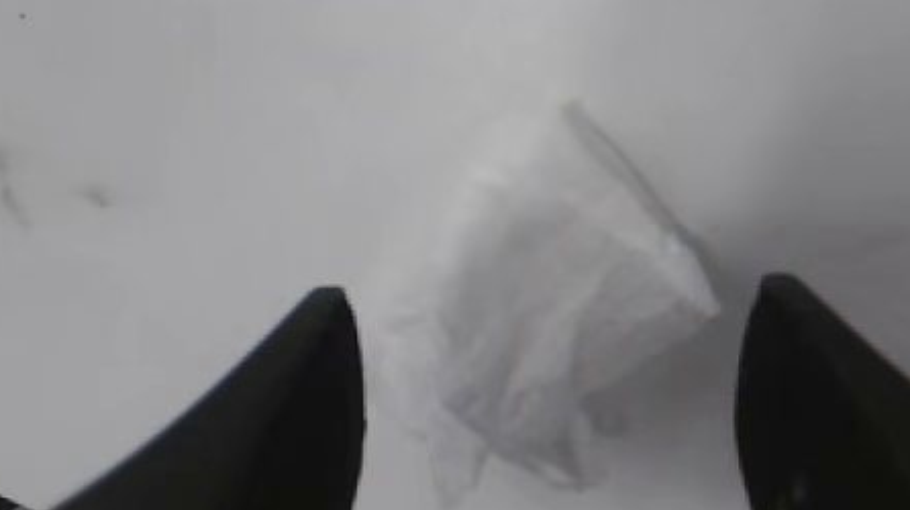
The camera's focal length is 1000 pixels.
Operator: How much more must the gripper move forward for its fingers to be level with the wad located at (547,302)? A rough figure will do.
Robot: About 6 centimeters.
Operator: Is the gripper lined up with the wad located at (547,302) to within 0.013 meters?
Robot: Nope.
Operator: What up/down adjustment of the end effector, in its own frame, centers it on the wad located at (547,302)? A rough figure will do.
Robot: Down by 3 centimeters.
